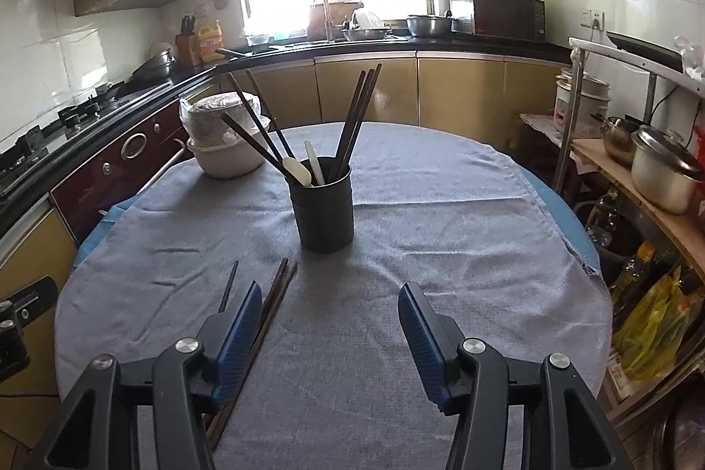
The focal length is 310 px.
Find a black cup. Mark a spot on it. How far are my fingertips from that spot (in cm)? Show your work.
Where the fingertips would meet: pixel (329, 290), depth ≈ 12.9 cm
Black cup: pixel (323, 210), depth ≈ 35.7 cm
Forward = object depth − fingertip depth = 35.7 − 12.9 = 22.8 cm
Right of the fingertips ≈ -0.6 cm
Down from the fingertips ≈ -3.1 cm
Distance = √(forward² + right² + down²) = √(22.8² + (-0.6)² + (-3.1)²) = 23.0 cm
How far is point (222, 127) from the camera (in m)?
0.537
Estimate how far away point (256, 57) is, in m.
1.142
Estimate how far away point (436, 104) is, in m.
1.217
